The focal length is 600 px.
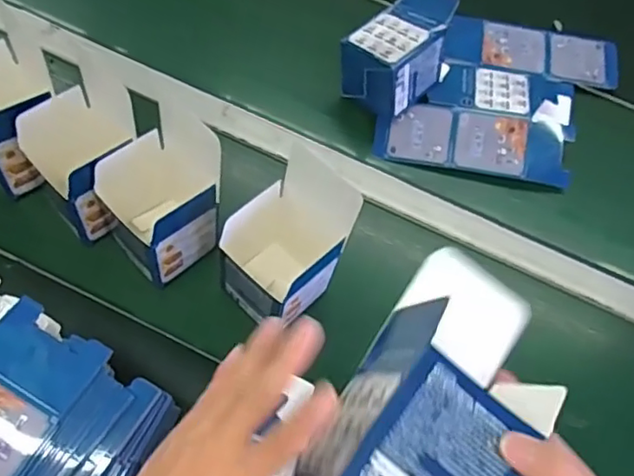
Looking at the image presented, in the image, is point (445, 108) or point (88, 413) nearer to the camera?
point (88, 413)

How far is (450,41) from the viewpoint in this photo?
79.0cm

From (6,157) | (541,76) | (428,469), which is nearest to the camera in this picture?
(428,469)

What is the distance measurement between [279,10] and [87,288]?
24.07 inches

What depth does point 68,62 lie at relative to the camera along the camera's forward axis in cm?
54.0

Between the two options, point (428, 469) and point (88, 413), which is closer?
point (428, 469)

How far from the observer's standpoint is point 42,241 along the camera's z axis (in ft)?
2.019

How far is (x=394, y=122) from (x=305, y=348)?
464 millimetres

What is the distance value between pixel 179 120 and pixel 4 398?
35.4 cm

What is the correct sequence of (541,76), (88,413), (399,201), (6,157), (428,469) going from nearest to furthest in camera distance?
(428,469)
(88,413)
(6,157)
(399,201)
(541,76)

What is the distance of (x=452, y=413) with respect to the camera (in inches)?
12.26

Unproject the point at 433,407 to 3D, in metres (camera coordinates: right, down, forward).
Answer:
(0.060, 0.089, 0.310)

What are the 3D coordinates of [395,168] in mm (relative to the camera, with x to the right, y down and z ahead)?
(91, -81, 716)

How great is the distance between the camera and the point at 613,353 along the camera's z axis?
0.699 metres

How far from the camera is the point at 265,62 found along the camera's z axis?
3.438 feet

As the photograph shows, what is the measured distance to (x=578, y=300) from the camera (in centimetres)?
69.6

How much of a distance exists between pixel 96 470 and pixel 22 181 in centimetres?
34.5

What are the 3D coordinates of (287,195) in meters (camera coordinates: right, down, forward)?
(-0.029, -0.039, 0.567)

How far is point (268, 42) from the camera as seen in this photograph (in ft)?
3.389

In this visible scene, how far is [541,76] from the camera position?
778 mm

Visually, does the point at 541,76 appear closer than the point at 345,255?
No

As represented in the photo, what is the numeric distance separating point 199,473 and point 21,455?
0.164m

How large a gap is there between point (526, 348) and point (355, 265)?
0.239 metres
